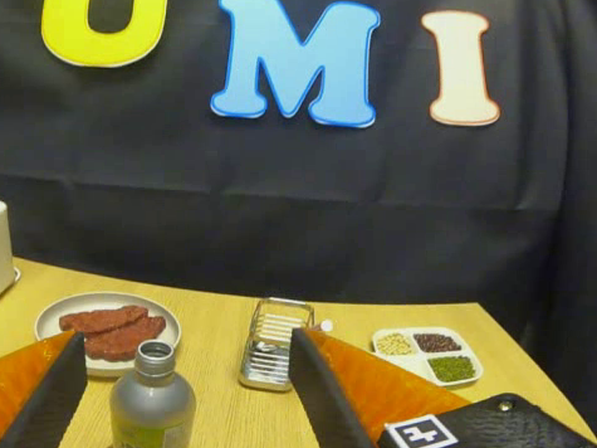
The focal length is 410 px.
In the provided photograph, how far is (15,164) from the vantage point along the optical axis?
2.344 feet

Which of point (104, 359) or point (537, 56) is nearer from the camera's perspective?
point (104, 359)

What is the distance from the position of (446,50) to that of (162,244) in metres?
0.747

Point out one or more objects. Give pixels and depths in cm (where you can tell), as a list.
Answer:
- plate (52, 311): 49.2 cm
- clear ribbed glass cup (273, 344)
- small grey bottle (151, 414): 21.6 cm

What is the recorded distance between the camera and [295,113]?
75.7cm

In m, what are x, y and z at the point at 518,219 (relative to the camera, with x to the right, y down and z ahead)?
(0.481, 0.005, 0.802)

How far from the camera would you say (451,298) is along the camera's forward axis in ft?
2.803

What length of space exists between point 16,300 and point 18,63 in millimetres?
573

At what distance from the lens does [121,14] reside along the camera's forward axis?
67.2 centimetres

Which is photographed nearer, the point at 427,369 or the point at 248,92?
the point at 427,369

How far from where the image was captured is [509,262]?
0.826m

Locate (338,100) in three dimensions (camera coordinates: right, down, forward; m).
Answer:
(0.086, -0.268, 0.761)

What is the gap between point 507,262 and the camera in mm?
827

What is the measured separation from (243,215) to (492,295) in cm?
59.1

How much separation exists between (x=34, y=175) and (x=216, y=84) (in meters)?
0.443

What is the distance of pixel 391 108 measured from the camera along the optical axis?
0.774m

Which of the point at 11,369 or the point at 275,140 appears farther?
the point at 275,140

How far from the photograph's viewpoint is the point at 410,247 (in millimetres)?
829
